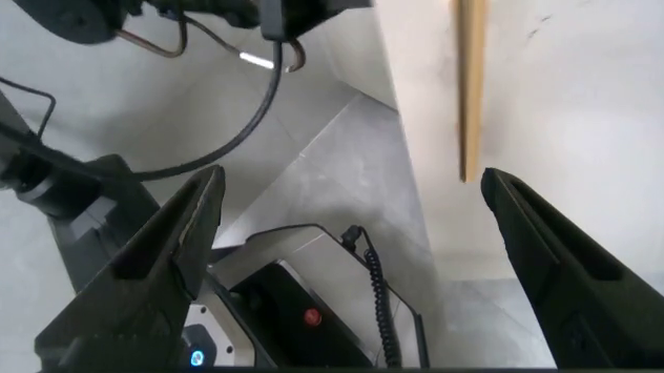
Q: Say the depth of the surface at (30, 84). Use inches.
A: about 21.3 in
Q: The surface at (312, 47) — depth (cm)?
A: about 82.6 cm
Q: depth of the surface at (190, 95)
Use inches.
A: about 27.8 in
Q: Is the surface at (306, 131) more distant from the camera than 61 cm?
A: yes
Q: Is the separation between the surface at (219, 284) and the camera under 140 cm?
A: yes
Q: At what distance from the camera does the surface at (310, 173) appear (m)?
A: about 1.001 m
